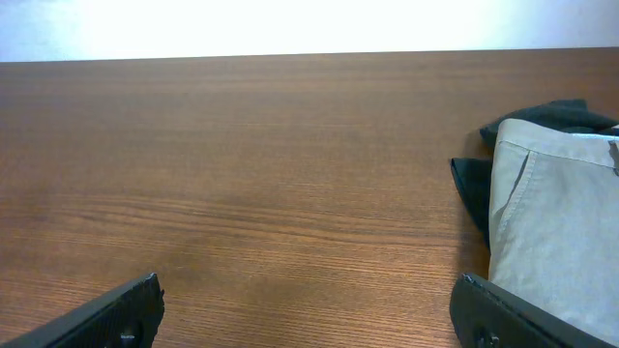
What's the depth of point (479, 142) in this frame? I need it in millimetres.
Around 366 millimetres
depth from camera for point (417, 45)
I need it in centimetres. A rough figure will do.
Around 57 centimetres
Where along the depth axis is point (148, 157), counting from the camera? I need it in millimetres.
Around 396 millimetres
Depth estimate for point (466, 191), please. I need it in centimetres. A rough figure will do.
Around 31 centimetres
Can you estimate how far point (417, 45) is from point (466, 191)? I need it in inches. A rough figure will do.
Around 14 inches
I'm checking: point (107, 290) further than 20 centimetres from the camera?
Yes
